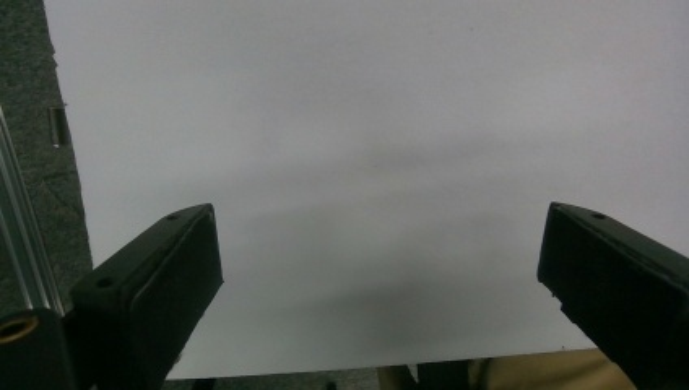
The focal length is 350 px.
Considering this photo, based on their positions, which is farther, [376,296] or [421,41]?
[376,296]

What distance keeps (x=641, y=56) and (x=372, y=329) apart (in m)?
0.163

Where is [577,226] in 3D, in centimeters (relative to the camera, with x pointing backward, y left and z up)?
(-8.3, -5.5, -0.7)

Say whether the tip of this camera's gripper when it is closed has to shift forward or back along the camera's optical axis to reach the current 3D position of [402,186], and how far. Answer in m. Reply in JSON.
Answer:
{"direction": "forward", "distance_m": 0.038}

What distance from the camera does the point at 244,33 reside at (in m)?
0.136

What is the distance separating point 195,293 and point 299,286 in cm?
8.2

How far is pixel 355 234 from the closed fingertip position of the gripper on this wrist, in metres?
0.043

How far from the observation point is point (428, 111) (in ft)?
0.476

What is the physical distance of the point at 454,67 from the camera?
5.58 inches

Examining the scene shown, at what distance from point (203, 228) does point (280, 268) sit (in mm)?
77

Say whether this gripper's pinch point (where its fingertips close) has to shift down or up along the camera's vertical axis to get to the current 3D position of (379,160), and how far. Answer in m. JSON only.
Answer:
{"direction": "up", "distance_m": 0.022}

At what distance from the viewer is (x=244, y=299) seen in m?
0.161

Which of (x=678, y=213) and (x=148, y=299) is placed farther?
(x=678, y=213)

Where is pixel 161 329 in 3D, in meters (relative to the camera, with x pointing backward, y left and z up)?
(-0.068, 0.035, -0.026)

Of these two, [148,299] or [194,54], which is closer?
[148,299]

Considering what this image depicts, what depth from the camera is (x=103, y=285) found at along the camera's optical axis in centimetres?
6.2

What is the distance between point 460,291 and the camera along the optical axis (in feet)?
0.536

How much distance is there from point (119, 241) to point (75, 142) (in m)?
0.045

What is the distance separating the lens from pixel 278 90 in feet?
0.463

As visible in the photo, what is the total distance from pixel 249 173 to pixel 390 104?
65 millimetres

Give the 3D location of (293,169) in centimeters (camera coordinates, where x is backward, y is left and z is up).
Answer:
(-14.9, 2.2, 1.1)

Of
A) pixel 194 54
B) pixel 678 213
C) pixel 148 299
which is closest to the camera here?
pixel 148 299

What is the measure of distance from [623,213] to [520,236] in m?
0.047

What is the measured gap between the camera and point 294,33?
137 millimetres

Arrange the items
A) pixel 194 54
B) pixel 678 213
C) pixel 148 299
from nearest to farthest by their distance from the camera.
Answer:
pixel 148 299
pixel 194 54
pixel 678 213

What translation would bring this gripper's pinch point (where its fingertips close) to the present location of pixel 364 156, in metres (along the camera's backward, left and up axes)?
(-0.035, 0.001, 0.024)

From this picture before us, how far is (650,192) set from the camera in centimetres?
15.5
